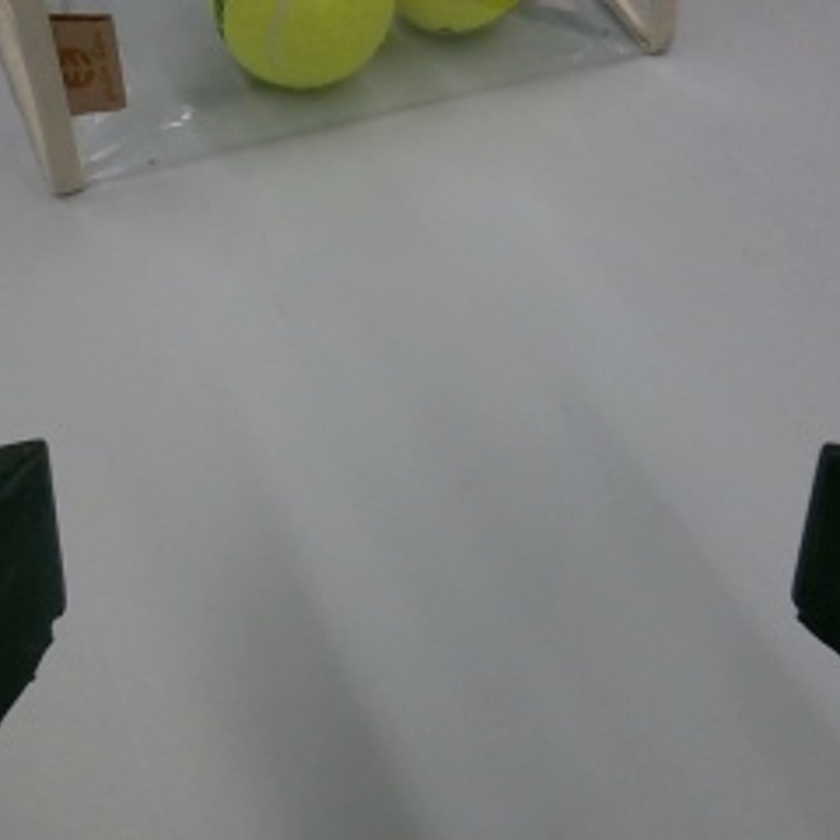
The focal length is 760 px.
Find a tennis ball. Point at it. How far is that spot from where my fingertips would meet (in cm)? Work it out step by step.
Where the fingertips would meet: pixel (422, 477), depth ≈ 11.2 cm
Tennis ball: pixel (306, 43), depth ≈ 25.9 cm
Ahead = object depth - fingertip depth = 25.9 - 11.2 = 14.7 cm
Right of the fingertips ≈ -2.8 cm
Down from the fingertips ≈ -13.7 cm
Straight-line distance = √(ahead² + right² + down²) = √(14.7² + (-2.8)² + (-13.7)²) = 20.3 cm
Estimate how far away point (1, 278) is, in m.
0.236
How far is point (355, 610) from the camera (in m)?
0.191
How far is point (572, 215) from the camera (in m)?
0.263
